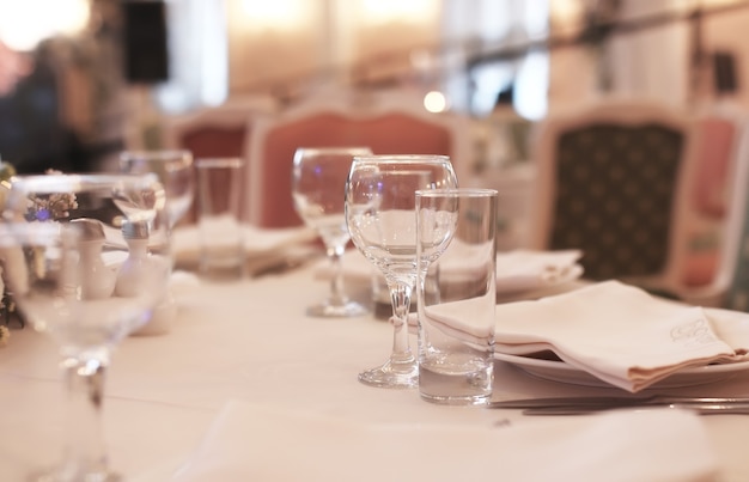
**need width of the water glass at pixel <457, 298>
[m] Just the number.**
0.057

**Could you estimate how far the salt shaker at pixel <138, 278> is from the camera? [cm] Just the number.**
88.6

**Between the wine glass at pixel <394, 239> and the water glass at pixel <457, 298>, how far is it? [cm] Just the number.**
8.6

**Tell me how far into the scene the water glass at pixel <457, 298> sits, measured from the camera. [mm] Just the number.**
1043

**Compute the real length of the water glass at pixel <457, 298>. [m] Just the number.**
0.160

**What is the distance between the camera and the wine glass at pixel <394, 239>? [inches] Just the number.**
43.3

